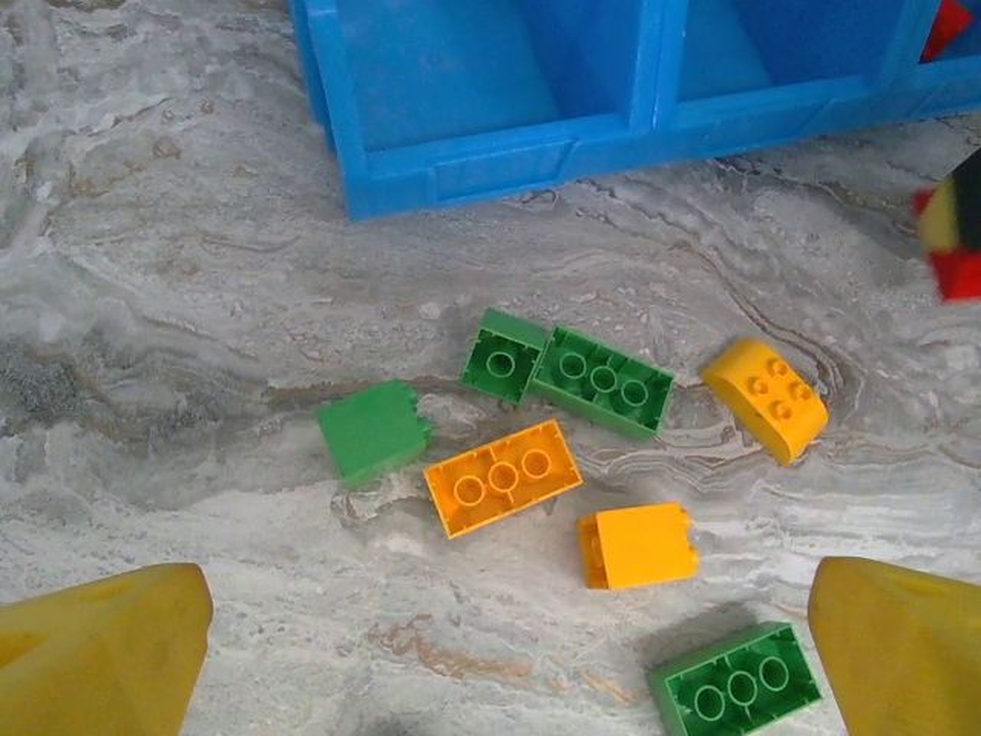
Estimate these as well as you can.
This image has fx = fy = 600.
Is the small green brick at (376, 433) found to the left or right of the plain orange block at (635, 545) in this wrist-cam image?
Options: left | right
left
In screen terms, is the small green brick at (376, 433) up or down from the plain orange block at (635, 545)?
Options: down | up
up
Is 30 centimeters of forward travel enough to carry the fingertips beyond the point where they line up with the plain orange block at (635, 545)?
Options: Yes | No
Yes
